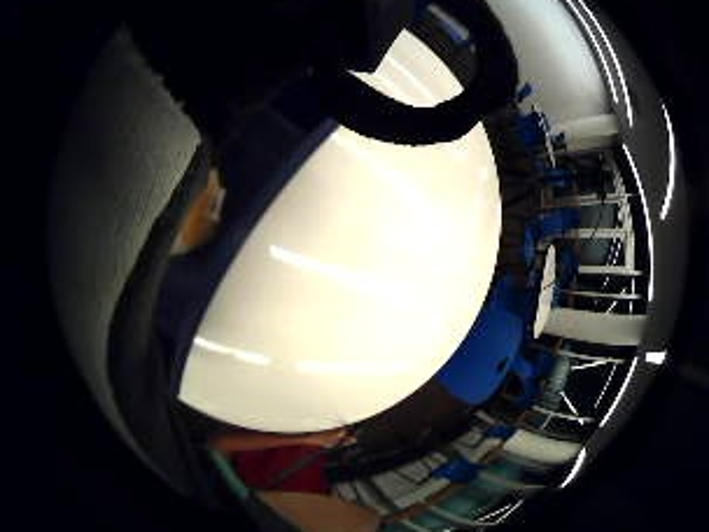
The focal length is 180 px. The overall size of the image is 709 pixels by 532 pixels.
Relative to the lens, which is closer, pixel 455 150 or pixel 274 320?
pixel 274 320

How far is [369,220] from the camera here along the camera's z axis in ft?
0.882

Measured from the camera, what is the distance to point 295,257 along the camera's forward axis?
229 millimetres

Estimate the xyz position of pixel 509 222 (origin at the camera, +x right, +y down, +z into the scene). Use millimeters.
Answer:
(2178, -573, 1880)

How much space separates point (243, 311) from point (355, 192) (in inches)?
9.16

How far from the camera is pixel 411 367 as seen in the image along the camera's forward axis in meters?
0.366

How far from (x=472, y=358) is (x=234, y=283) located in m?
0.865

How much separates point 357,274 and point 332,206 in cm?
10.9

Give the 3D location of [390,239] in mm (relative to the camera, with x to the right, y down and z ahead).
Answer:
(61, -45, 290)

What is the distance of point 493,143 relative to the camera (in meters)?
1.699

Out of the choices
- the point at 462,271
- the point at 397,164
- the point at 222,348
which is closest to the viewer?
the point at 222,348

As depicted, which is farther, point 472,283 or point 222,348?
point 472,283

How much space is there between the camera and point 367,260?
0.278 m

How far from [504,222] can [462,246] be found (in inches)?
94.86

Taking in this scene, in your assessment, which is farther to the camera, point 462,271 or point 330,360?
point 462,271

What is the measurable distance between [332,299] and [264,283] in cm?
9.9

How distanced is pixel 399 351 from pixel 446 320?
15.0cm

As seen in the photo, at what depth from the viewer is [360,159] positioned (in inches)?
9.66

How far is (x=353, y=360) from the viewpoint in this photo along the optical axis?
29.4 centimetres

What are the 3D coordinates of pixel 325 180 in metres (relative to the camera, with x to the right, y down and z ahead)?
(-0.042, -0.119, 0.230)

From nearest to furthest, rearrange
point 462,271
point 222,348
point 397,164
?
point 222,348 < point 397,164 < point 462,271

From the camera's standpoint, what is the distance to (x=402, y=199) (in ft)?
0.944

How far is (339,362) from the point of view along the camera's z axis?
0.283 m
